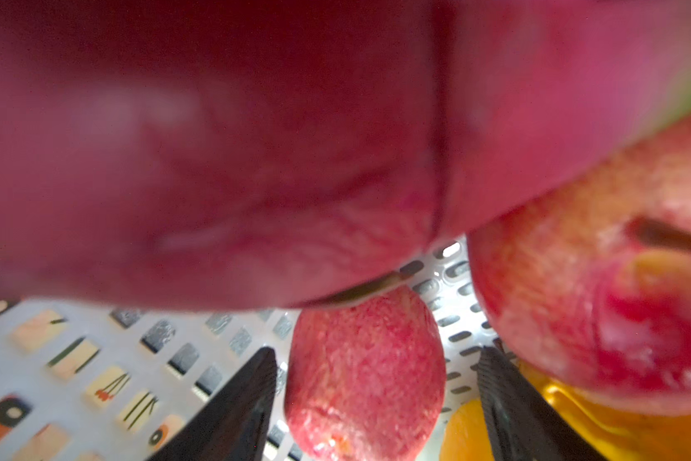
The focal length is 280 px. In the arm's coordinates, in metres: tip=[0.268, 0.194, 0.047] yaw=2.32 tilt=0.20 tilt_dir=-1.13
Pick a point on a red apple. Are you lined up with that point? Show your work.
Red apple: at (365, 380)
Going straight down, the gripper lands at: (373, 362)
Error right in the picture ≈ 0.000 m
Error up in the picture ≈ 0.012 m (as if seen from straight overhead; perspective puts the point's pixel below the landing spot)
Picture right, in the arm's axes = (cos(yaw), sin(yaw)) = (cos(2.32), sin(2.32)) = (-0.681, 0.732)
Picture up, in the arm's axes = (-sin(yaw), cos(yaw)) = (-0.732, -0.681)
Move = error right * picture right + error up * picture up = 0.000 * (-0.681, 0.732) + 0.012 * (-0.732, -0.681) = (-0.009, -0.008) m
Target = tip + move = (0.268, 0.194) + (-0.009, -0.008) = (0.259, 0.186) m
Length of the move = sqrt((-0.009)^2 + (-0.008)^2) = 0.012 m
Lined up (within 0.02 m)? 0.012 < 0.02, so yes
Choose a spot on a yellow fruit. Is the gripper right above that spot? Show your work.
Yellow fruit: at (465, 442)
Going straight down, the gripper lands at: (373, 362)
Error right in the picture ≈ 0.036 m
Error up in the picture ≈ -0.043 m
Picture right, in the arm's axes = (cos(yaw), sin(yaw)) = (cos(2.32), sin(2.32)) = (-0.681, 0.732)
Picture up, in the arm's axes = (-sin(yaw), cos(yaw)) = (-0.732, -0.681)
Move = error right * picture right + error up * picture up = 0.036 * (-0.681, 0.732) + (-0.043) * (-0.732, -0.681) = (0.007, 0.056) m
Target = tip + move = (0.268, 0.194) + (0.007, 0.056) = (0.275, 0.250) m
Length of the move = sqrt(0.007^2 + 0.056^2) = 0.056 m
Lined up (within 0.02 m)? 0.056 >= 0.02, so no
